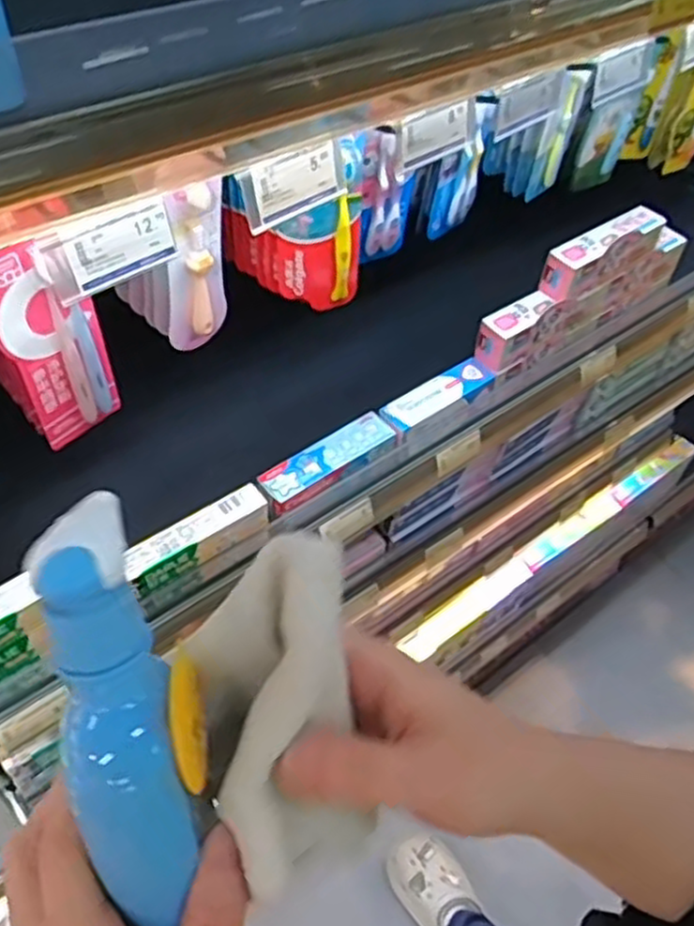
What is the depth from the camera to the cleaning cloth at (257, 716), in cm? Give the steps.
Opposite edges: (257, 556), (294, 875)
True span parallel to the image plane ≈ 10.7 cm
Span in the image = √((294 − 257)² + (875 − 556)²) = 321 px
Focal length ≈ 750 px
Distance from the camera = focal length × true span ÷ span in the image = 750 × 10.7 ÷ 321 = 25.0 cm
